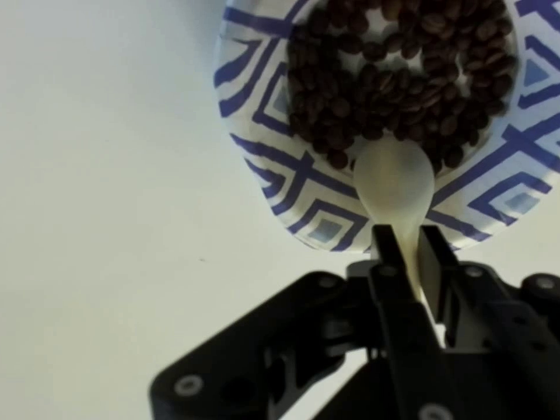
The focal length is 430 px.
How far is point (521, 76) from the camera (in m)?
0.176
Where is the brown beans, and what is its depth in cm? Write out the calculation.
Position in the image: (393, 100)
Endpoints: (287, 86), (512, 86)
Size in the image = 512 - 287 = 225 px
True size ~ 9.4 cm
Depth = focal length * true size / size in the image = 430 * 9.4 / 225 = 18.0 cm
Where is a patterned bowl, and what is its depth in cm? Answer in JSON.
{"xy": [551, 116], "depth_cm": 17.3}
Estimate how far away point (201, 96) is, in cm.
18.8
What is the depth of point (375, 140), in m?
0.190
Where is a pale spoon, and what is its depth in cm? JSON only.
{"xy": [393, 181], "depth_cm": 17.9}
